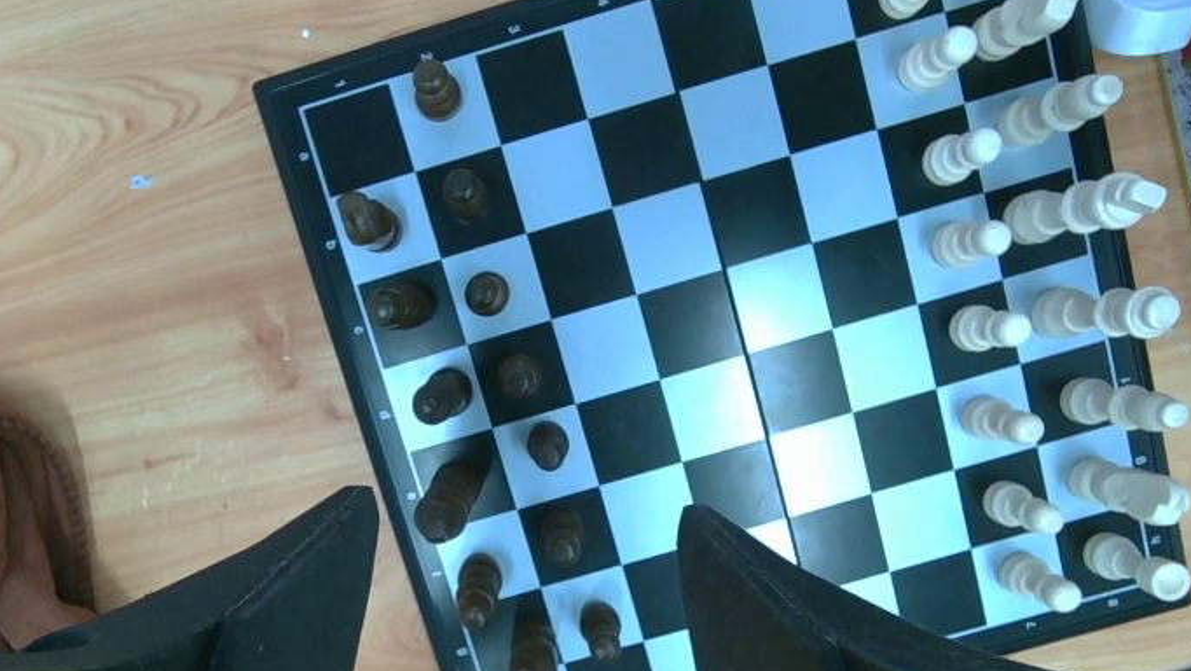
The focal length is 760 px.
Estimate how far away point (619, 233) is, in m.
0.268
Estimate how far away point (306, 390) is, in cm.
29.2
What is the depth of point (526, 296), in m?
0.271
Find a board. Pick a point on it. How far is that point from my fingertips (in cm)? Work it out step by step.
Where the fingertips would meet: pixel (524, 513), depth ≈ 14.9 cm
Board: pixel (692, 131), depth ≈ 26.3 cm
Forward = object depth - fingertip depth = 26.3 - 14.9 = 11.4 cm
Right of the fingertips ≈ 5.8 cm
Down from the fingertips ≈ -11.9 cm
Total distance = sqrt(forward^2 + right^2 + down^2) = sqrt(11.4^2 + 5.8^2 + (-11.9)^2) = 17.5 cm
